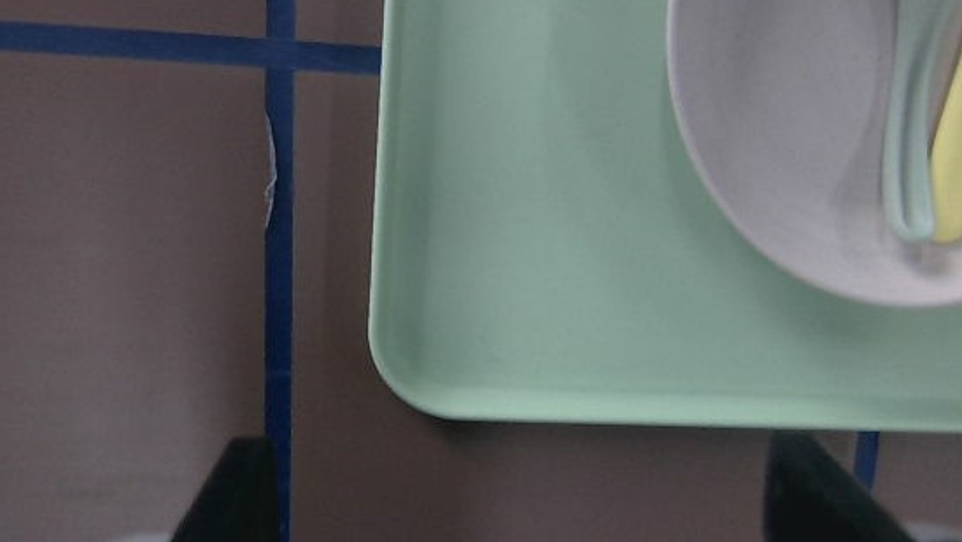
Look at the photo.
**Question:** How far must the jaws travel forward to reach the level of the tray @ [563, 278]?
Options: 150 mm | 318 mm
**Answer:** 150 mm

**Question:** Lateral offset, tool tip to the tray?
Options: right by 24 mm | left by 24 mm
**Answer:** right by 24 mm

